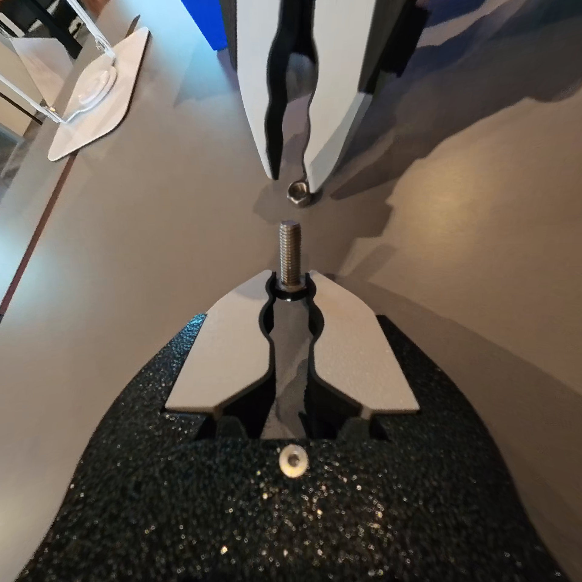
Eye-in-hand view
which of pixel [85, 69] and pixel [263, 173] does the camera see from farther away
Answer:
Pixel [85, 69]
Say the depth of pixel [268, 158].
Answer:
Roughly 15.2 cm
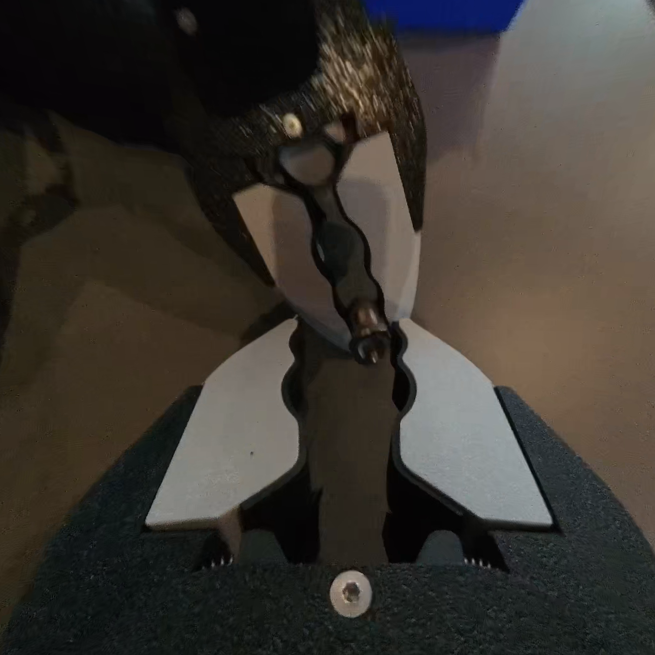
which of pixel [92, 94] and pixel [201, 425] does the camera see from farther away
Answer:
Pixel [92, 94]
Say the depth of pixel [202, 491].
Answer:
Roughly 6.6 cm
